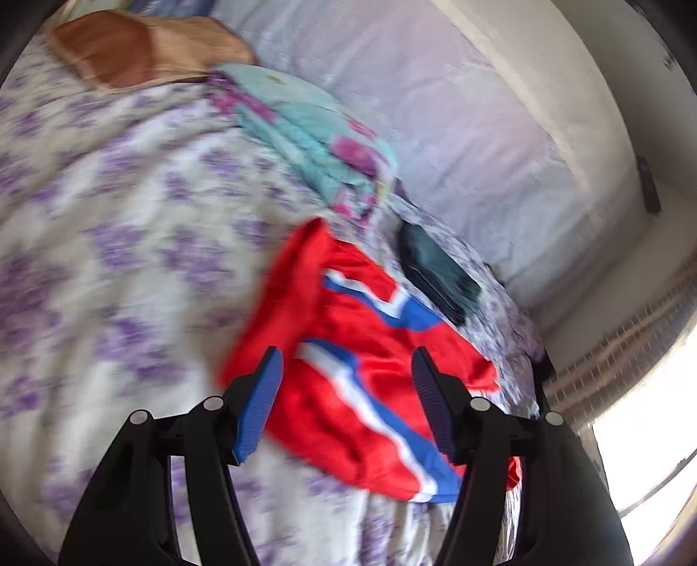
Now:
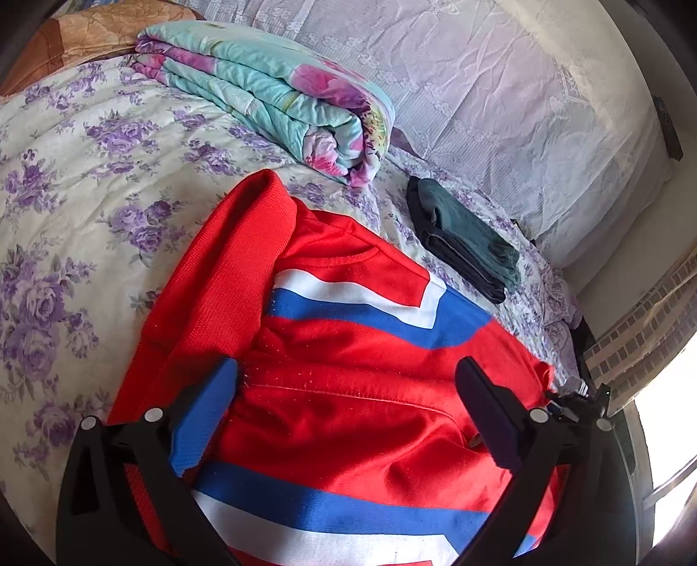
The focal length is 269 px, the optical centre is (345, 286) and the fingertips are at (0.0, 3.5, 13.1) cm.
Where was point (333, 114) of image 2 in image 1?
[355, 176]
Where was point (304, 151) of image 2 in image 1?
[332, 199]
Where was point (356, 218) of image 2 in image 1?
[361, 250]
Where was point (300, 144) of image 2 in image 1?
[329, 193]
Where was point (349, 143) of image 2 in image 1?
[361, 198]
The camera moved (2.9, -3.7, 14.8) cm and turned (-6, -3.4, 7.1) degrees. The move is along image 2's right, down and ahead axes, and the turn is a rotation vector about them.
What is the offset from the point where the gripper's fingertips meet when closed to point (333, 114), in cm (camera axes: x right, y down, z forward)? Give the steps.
Match in image 1: (355, 176)
Lens distortion: too large to triangulate
Depth by eye ≈ 26.4 cm
Right of the camera ≈ -1.4 cm
Down from the camera ≈ -19.8 cm
From the fingertips = (right, down, depth) - fingertips = (-1.4, -19.8, 26.4) - (0.0, 3.5, 13.1) = (-1.4, -23.3, 13.3) cm
Between the fingers? no
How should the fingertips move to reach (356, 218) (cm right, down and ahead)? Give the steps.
Match in image 1: (361, 250)
Lens distortion: small
Without the rotation = (361, 250) rotated by (6, 3.4, -7.1) degrees = (371, 218)
Parallax in x = 371 - 356 = 15 px
Pixels from centre = 371 - 345 = 26 px
Depth = (focal length * move right - pixels from centre * move ahead) / parallax = (269 * 2.9 - 26 * 14.8) / 15 = (780.1 - 384.8) / 15 = 395.3 / 15 = 26.4 cm
Right of the camera ≈ 1.0 cm
Down from the camera ≈ -6.8 cm
From the fingertips = (right, down, depth) - fingertips = (1.0, -6.8, 26.4) - (0.0, 3.5, 13.1) = (1.0, -10.3, 13.3) cm
Between the fingers? no
